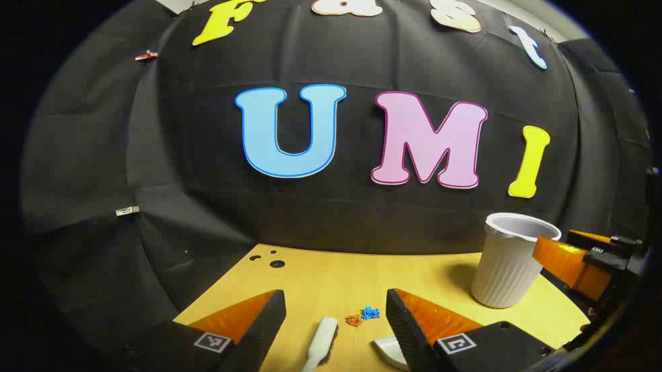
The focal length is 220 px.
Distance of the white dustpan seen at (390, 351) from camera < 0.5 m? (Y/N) Y
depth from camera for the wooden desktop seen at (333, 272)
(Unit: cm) 62.5
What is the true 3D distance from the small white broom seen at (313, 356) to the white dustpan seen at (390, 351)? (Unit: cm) 15.7
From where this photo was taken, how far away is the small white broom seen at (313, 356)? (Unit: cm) 25.3
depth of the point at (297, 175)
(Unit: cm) 63.1
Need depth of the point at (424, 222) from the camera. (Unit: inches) 25.6
